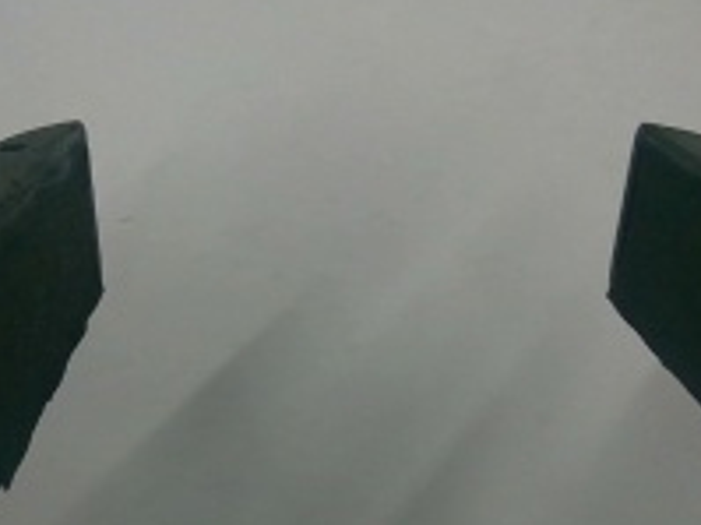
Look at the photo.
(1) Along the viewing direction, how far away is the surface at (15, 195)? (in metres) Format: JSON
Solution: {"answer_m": 0.085}
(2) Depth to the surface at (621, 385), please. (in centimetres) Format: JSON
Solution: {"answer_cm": 13.7}
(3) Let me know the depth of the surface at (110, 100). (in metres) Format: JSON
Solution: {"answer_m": 0.157}
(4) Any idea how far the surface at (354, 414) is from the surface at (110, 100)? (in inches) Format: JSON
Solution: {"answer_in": 3.3}
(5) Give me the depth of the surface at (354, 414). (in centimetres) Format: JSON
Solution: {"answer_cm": 13.0}
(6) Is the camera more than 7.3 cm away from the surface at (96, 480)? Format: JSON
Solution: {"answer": true}
